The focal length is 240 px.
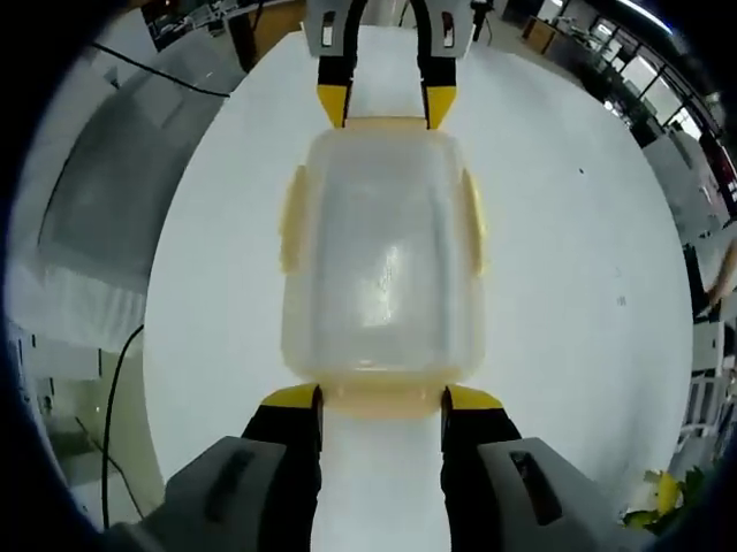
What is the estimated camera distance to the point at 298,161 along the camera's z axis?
233 mm

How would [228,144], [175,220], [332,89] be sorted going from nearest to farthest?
[332,89] < [175,220] < [228,144]

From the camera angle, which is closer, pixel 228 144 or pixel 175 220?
pixel 175 220

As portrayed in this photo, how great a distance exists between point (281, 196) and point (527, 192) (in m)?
0.277

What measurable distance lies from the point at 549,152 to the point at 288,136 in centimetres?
37.0

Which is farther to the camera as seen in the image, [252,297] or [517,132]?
[517,132]

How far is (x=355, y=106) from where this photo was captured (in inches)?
10.18

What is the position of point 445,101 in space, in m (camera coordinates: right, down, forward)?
(0.047, -0.125, 0.132)

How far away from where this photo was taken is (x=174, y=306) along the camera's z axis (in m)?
0.187

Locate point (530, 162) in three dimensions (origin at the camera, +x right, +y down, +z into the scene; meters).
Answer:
(0.203, -0.157, 0.252)

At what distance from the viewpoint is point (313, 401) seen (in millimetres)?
89

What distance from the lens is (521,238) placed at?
8.71 inches

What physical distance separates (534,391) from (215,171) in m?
0.428

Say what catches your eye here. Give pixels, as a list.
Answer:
- plant (668, 495)
- container (382, 259)
- end latch (382, 405)
- person (716, 276)
- mat (104, 219)

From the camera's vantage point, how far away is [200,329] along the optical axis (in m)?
0.185

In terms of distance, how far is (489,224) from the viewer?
0.731 ft

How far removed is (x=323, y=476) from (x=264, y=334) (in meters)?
0.140

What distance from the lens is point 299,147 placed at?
0.238 meters
